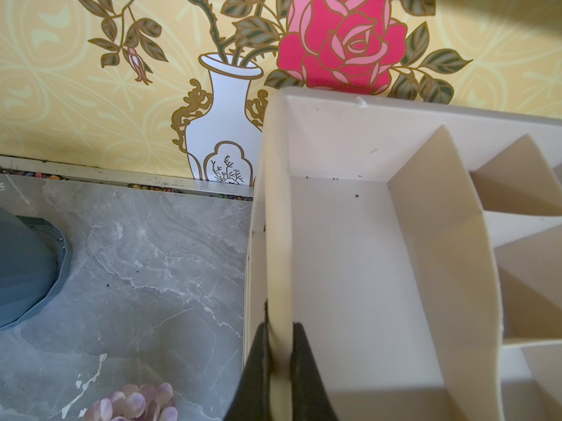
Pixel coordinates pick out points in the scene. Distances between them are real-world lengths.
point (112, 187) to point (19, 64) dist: 17 cm
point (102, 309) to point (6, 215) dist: 14 cm
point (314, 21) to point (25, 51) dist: 29 cm
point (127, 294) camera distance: 31 cm
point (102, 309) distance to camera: 30 cm
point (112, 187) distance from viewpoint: 37 cm
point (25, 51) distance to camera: 23 cm
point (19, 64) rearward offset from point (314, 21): 4 cm
